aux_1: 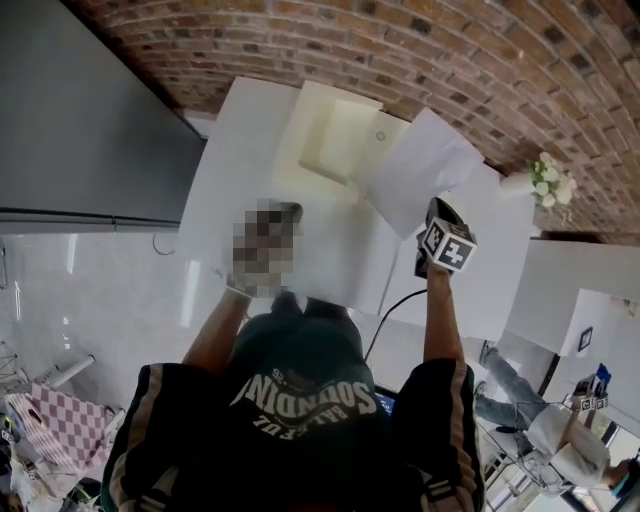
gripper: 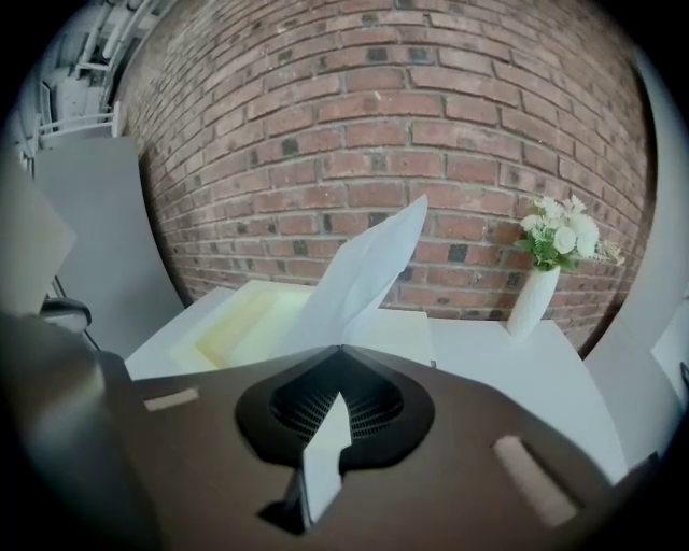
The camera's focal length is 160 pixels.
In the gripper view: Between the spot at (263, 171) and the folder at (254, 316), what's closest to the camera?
spot at (263, 171)
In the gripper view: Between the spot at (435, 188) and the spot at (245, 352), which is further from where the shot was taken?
spot at (245, 352)
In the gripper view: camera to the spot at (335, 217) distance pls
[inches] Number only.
14
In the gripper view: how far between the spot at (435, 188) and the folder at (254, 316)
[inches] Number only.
21
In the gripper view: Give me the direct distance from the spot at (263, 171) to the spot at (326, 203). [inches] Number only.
7
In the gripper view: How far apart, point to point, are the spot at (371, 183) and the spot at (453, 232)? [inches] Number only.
8
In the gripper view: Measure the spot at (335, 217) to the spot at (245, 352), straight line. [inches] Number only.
15
